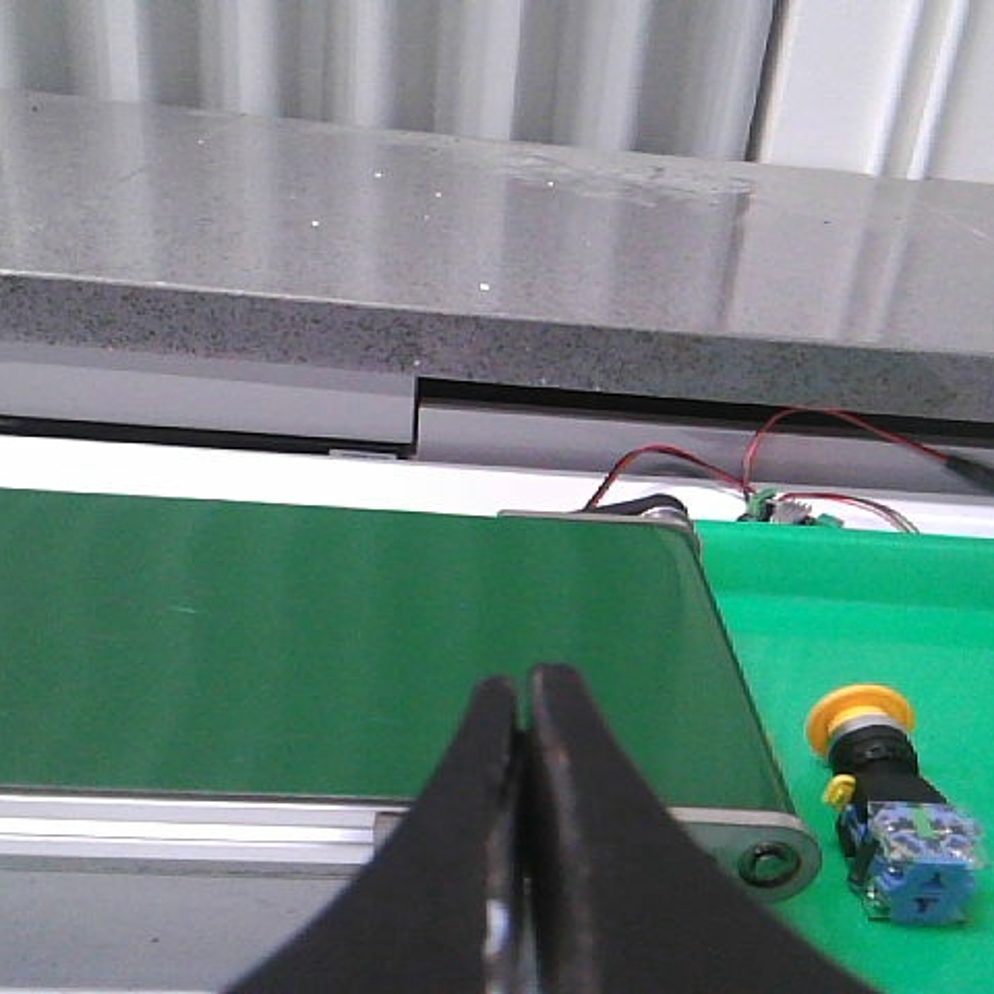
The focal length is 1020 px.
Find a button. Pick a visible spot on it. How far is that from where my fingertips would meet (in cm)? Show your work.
Where the fingertips would meet: at (545, 752), depth ≈ 11.7 cm
Button: at (887, 800), depth ≈ 32.4 cm
Forward = object depth − fingertip depth = 32.4 − 11.7 = 20.7 cm
Right of the fingertips ≈ 11.3 cm
Down from the fingertips ≈ 7.1 cm
Straight-line distance = √(forward² + right² + down²) = √(20.7² + 11.3² + 7.1²) = 24.6 cm
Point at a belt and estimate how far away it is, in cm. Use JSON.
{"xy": [278, 620], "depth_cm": 31.7}
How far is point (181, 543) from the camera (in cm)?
35.1
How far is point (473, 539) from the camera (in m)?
0.37
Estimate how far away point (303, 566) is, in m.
0.34
